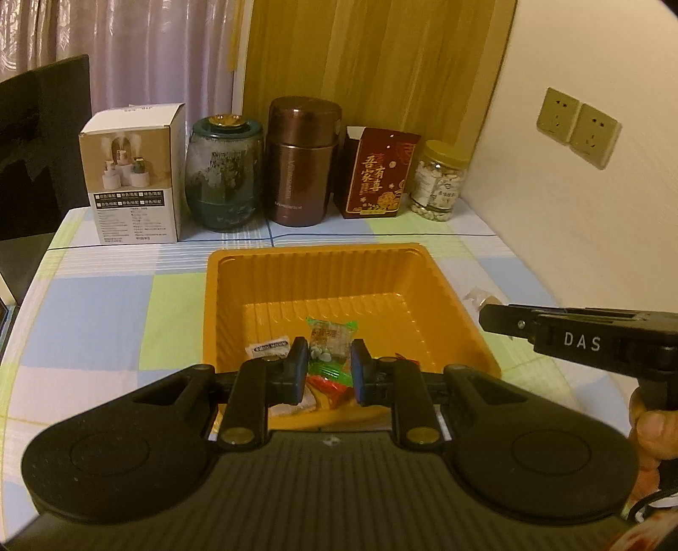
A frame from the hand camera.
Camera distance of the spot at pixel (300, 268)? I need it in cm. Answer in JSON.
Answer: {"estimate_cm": 37.3}
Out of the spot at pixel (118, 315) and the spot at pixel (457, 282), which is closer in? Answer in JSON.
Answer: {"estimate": "spot at pixel (118, 315)"}
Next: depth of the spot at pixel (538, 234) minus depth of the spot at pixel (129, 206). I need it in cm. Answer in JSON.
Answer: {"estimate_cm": 13.9}
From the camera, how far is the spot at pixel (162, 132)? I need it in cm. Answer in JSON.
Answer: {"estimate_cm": 32.3}
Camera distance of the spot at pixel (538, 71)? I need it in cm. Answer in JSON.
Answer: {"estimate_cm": 42.2}
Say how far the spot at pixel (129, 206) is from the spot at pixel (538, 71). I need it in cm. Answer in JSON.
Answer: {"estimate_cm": 74.0}
